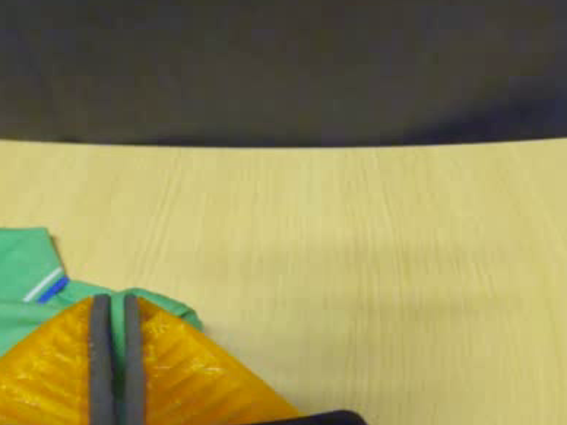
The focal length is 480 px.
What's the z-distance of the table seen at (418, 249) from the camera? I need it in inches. Roughly 11 in.
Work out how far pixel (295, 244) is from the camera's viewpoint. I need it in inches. Looks like 11 in.
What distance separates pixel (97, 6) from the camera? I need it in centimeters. Its depth is about 23 cm.
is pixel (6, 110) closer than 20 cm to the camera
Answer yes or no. No
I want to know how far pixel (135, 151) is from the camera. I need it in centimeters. I'd say 32 cm.
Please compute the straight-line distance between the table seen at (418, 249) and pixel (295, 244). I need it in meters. That's roughly 0.07 m.
